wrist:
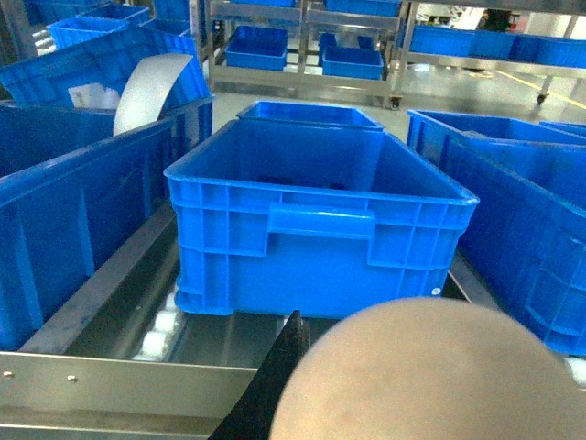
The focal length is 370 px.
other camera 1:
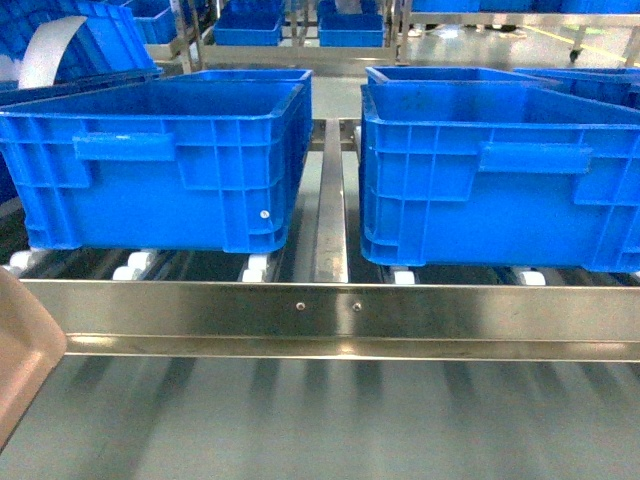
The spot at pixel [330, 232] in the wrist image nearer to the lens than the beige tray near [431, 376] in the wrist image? No
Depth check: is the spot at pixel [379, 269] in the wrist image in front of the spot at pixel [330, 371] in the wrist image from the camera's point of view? No
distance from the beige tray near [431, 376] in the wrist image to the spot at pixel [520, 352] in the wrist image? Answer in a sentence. I get 2.2 cm.
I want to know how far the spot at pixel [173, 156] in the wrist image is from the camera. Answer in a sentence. Its depth is about 74.3 cm.
